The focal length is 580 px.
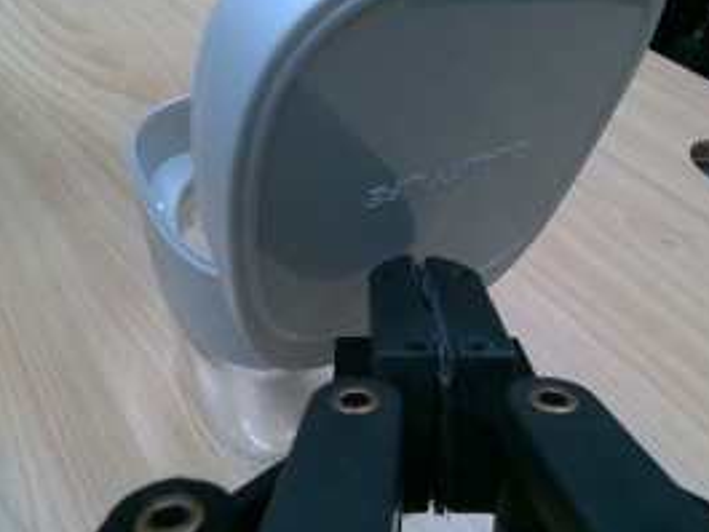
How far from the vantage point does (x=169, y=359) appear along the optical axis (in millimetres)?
228

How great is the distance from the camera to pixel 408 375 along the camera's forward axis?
0.257 feet

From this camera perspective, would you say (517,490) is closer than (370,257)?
Yes

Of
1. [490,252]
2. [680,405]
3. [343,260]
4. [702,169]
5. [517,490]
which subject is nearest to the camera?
[517,490]

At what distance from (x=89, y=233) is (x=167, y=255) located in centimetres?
15.0

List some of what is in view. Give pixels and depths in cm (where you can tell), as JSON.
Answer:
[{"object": "jar", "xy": [207, 346]}, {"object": "white lid", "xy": [434, 132], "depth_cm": 8.6}]

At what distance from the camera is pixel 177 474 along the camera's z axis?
0.199 m

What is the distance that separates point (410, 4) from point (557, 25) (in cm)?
2.7

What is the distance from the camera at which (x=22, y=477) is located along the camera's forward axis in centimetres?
19.5

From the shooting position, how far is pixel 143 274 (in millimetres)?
256

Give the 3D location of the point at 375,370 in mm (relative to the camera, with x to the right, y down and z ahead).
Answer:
(3, 14, 79)

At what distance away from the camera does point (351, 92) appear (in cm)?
7.2

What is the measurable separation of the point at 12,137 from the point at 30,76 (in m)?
0.062

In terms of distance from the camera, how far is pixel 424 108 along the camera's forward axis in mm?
81

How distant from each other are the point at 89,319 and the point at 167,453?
7.0cm

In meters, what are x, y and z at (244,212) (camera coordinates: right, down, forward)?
(-0.014, -0.007, 0.078)

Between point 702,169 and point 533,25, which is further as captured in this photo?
point 702,169

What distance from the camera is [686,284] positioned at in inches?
10.88
